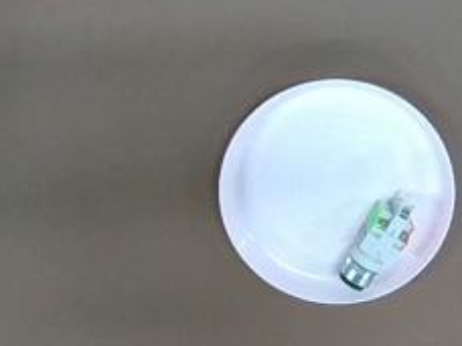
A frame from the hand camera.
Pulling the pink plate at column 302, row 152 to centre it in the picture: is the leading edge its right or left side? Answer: left
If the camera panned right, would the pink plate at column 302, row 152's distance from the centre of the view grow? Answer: no
